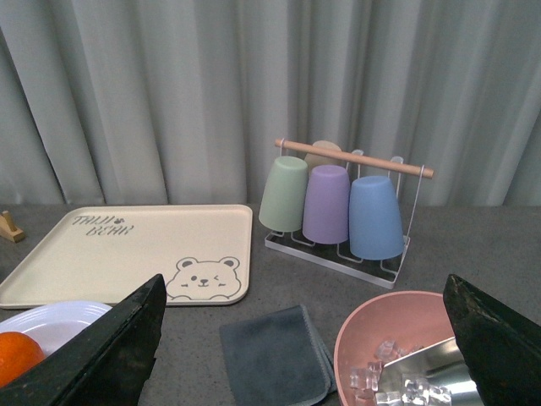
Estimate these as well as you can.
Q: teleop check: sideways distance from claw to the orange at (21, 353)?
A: Left: 11 inches.
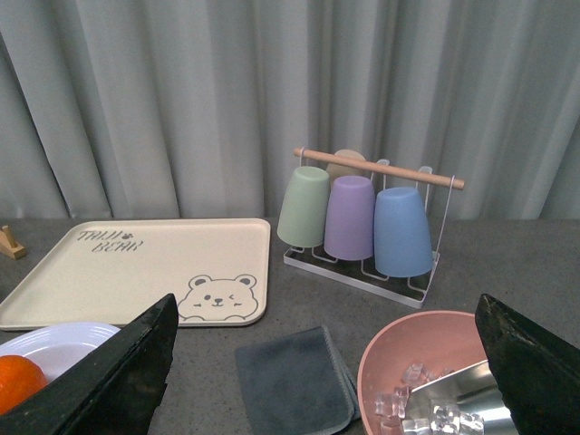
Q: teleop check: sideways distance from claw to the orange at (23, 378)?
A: Left: 11 inches.
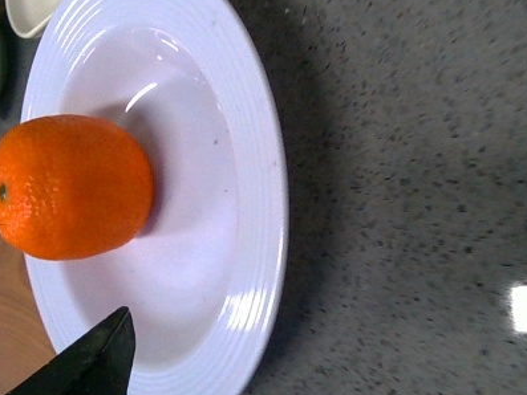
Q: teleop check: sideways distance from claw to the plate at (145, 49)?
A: Left: 3 inches.
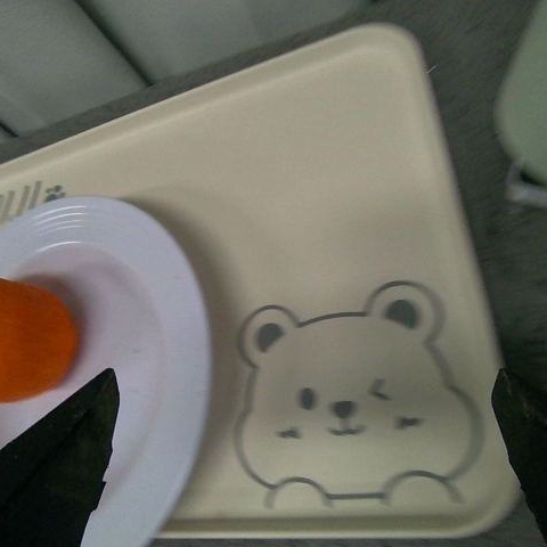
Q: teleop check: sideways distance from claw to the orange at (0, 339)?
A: Left: 6 inches.
